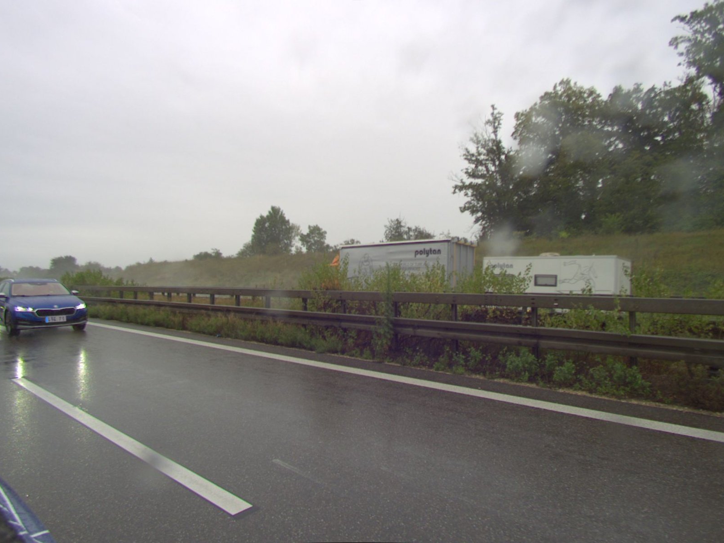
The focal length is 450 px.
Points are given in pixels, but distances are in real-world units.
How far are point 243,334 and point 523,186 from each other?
157 feet

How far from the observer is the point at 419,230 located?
72.1 meters

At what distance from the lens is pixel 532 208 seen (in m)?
51.5

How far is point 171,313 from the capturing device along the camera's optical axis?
13.4 meters

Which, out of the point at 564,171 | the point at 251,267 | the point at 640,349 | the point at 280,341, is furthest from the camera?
the point at 251,267

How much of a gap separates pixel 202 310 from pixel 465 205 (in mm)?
45847

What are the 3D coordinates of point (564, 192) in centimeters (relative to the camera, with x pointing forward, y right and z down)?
(4751, 2135, -805)

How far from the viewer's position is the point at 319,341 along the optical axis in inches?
358

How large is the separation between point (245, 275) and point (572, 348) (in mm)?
54988

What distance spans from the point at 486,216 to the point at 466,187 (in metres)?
4.30

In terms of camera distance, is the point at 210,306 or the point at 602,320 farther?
the point at 210,306

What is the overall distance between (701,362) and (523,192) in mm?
49936

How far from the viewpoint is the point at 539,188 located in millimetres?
52301

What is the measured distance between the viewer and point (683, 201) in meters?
40.9

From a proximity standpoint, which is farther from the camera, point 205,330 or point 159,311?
point 159,311

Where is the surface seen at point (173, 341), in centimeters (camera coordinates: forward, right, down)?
(1070, -446, 163)

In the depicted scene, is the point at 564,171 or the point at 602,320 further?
the point at 564,171

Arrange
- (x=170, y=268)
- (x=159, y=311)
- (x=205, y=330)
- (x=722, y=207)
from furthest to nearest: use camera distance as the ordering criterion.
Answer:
(x=170, y=268) → (x=722, y=207) → (x=159, y=311) → (x=205, y=330)

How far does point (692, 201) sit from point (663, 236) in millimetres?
12495

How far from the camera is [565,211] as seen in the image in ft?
163

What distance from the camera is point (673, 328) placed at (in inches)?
264

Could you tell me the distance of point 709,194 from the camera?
126 ft

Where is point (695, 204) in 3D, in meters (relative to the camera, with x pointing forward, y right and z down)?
(40.59, 29.95, -5.85)
